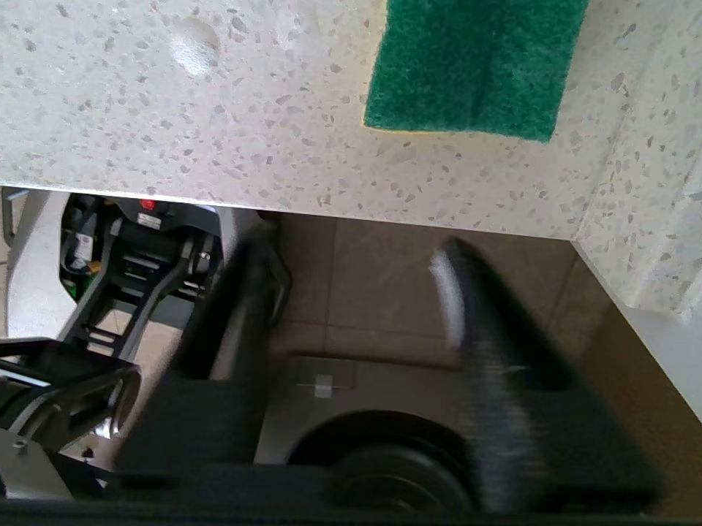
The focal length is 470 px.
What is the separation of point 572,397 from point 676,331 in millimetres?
98

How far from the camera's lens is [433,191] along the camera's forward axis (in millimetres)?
180

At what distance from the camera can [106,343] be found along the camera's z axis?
2.967 feet

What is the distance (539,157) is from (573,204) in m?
0.024

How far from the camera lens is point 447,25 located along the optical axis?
0.133m

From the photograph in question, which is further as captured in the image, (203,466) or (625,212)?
(625,212)

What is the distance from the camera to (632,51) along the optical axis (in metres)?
0.148

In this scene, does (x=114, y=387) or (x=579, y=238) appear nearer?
(x=579, y=238)

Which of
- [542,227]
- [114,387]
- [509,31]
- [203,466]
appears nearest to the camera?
[203,466]

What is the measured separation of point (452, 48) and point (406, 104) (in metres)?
0.019

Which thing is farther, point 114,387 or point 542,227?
point 114,387

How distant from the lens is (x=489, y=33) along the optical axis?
0.138 m

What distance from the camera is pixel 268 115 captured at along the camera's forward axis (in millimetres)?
166

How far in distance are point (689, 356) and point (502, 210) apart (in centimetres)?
7.5

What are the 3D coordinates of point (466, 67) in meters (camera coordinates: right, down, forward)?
(0.034, -0.057, 0.141)

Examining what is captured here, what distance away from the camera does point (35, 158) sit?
0.568 ft

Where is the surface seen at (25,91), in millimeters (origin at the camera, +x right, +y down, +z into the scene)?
(-116, -61, 158)

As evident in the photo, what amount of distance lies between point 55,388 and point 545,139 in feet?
1.835

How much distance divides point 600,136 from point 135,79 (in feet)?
0.530

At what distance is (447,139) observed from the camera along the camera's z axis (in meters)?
0.169

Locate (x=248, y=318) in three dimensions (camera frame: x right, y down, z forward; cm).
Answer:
(-2.1, 1.1, 9.3)

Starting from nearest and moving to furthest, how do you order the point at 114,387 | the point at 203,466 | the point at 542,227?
the point at 203,466
the point at 542,227
the point at 114,387

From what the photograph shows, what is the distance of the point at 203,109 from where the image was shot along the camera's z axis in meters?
0.165
